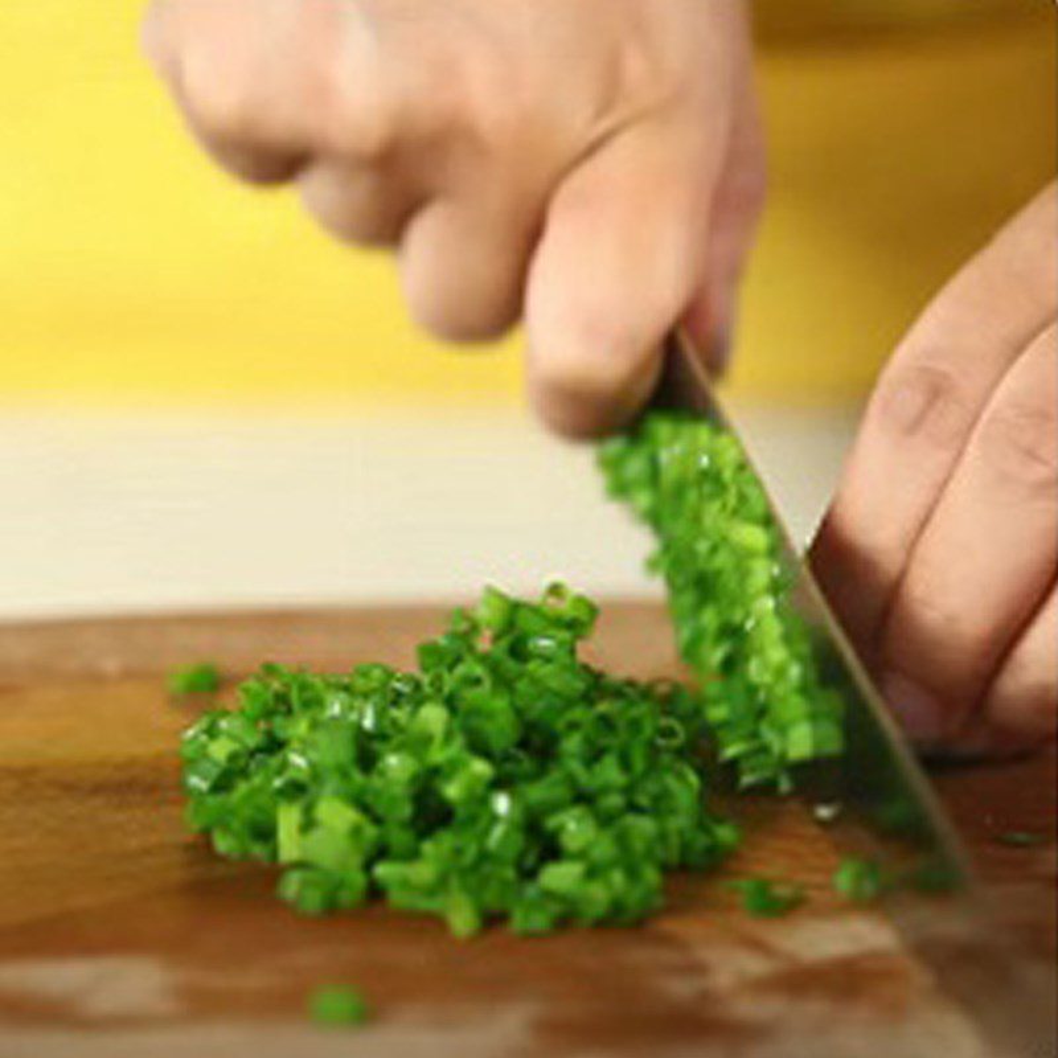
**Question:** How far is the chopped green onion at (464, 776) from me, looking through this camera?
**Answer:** 53.7 cm

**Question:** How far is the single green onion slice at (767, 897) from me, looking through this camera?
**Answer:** 54.7 cm

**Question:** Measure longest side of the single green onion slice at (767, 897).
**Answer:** 1.1 cm

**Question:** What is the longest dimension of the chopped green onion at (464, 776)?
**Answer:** 7.4 cm

